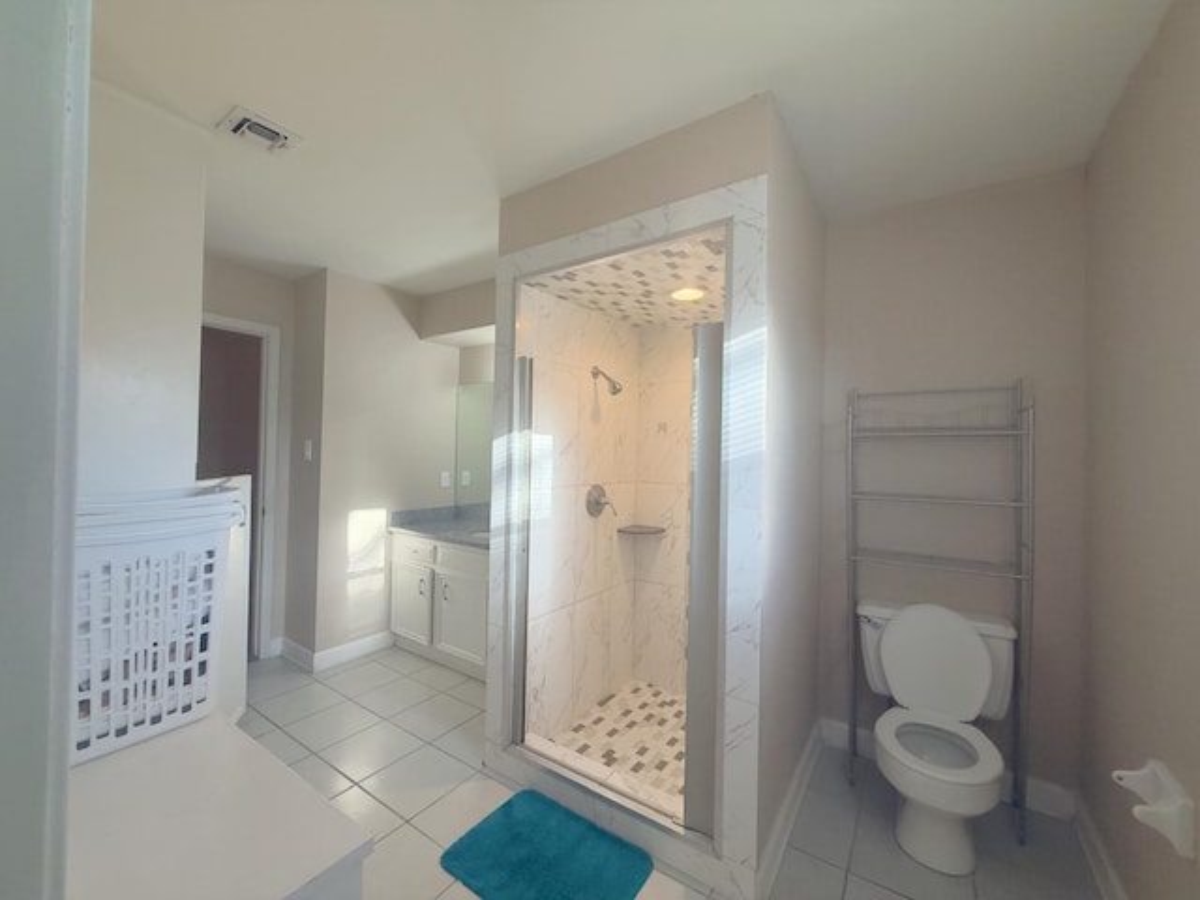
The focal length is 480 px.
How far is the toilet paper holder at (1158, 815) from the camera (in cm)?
115.8
